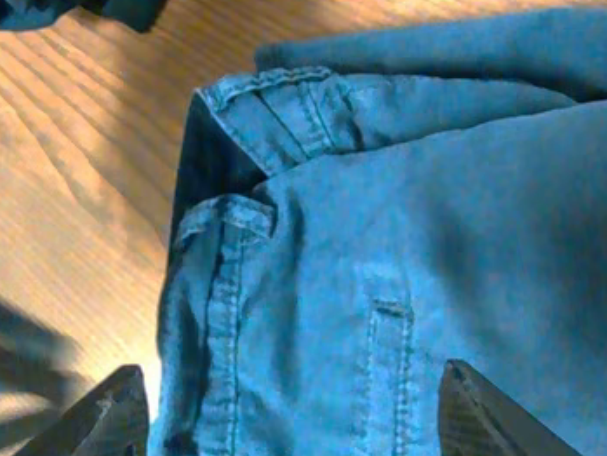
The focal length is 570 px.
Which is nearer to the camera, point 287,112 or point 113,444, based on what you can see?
point 113,444

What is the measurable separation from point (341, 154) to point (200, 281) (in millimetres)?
76

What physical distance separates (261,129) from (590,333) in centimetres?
14.0

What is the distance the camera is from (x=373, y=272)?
0.217 m

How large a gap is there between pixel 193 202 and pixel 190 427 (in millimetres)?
89

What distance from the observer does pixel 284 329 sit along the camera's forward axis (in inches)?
9.03

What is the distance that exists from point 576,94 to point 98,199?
23.3 cm

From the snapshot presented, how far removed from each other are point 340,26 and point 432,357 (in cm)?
15.1

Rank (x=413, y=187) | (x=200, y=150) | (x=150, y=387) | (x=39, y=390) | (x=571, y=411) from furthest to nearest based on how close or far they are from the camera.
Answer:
(x=150, y=387)
(x=200, y=150)
(x=413, y=187)
(x=571, y=411)
(x=39, y=390)

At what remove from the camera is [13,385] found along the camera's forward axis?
0.509 feet

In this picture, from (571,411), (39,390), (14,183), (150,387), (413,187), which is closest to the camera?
(39,390)

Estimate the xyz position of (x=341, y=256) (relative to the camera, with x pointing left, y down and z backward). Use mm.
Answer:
(-15, 11, -223)

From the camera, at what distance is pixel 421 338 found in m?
0.208

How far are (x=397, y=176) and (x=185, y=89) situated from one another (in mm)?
130

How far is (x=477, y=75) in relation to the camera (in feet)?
0.767

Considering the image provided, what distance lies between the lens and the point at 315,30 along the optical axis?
0.262m

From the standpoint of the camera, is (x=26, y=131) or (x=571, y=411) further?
(x=26, y=131)

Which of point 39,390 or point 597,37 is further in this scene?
point 597,37

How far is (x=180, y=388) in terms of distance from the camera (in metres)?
0.208

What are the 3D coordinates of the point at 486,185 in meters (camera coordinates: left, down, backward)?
(-0.064, -0.015, -0.198)

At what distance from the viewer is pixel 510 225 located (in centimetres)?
19.4

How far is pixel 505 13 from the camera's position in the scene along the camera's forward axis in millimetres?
231

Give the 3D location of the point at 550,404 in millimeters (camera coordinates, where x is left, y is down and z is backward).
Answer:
(-79, 57, -186)
